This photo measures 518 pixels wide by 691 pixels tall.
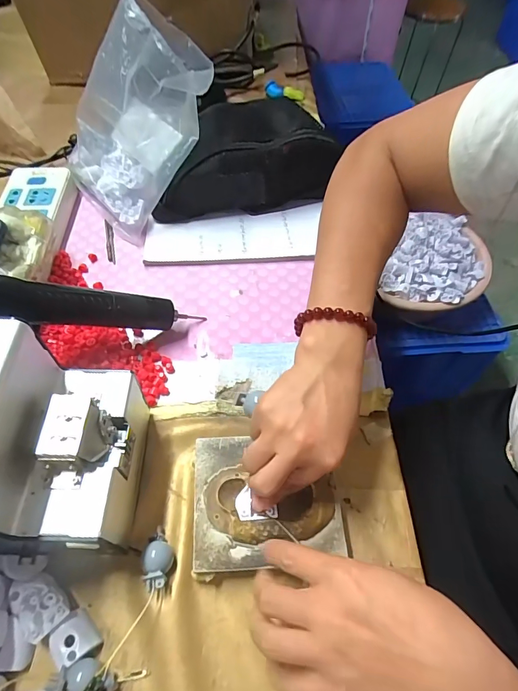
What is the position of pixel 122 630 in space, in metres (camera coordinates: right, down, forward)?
(-0.101, 0.211, 0.283)

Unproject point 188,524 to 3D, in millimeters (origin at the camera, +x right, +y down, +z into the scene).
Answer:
(-59, 148, 321)

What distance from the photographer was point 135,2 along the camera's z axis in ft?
1.692

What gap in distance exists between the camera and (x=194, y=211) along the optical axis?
21.59 inches

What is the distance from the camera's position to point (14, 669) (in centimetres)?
26.3

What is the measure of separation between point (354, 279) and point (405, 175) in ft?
0.306

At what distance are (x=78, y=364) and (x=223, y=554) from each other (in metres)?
0.234

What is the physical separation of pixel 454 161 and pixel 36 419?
350mm

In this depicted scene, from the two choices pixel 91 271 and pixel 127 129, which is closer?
pixel 91 271

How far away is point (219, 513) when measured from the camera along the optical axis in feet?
1.009

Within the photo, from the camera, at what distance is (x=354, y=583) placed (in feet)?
0.711

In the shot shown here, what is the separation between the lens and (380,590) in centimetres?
21.4

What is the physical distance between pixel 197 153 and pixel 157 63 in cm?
9.7

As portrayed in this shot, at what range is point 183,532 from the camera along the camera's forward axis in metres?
0.318

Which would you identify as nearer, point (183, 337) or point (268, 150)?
point (183, 337)

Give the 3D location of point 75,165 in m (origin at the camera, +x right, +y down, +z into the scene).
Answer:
(-0.274, -0.267, 0.597)

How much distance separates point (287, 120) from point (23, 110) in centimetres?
57.7

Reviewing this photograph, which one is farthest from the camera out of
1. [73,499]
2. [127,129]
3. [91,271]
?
[127,129]

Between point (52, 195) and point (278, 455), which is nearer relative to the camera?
point (278, 455)

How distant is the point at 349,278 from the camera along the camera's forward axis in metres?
0.313

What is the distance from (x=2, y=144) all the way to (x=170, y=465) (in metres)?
0.630

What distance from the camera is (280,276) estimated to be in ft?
1.609

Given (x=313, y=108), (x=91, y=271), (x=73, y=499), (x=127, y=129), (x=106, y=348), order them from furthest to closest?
1. (x=313, y=108)
2. (x=127, y=129)
3. (x=91, y=271)
4. (x=106, y=348)
5. (x=73, y=499)
